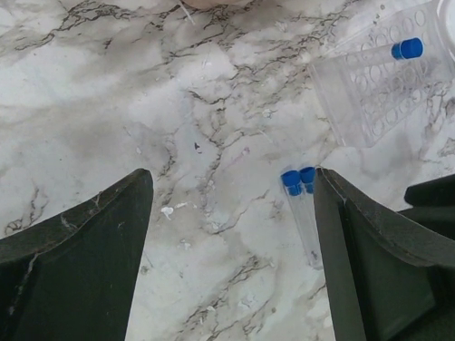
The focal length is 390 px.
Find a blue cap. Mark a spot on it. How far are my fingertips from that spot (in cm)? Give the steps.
Where the fingertips would meet: pixel (234, 177), depth ≈ 14.9 cm
Blue cap: pixel (406, 50), depth ≈ 25.3 cm
Forward = object depth - fingertip depth = 25.3 - 14.9 = 10.4 cm
Right of the fingertips ≈ 10.6 cm
Down from the fingertips ≈ -6.9 cm
Distance = sqrt(forward^2 + right^2 + down^2) = sqrt(10.4^2 + 10.6^2 + (-6.9)^2) = 16.4 cm
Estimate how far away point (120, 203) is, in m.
0.109
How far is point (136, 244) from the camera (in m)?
0.125
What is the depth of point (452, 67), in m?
0.416
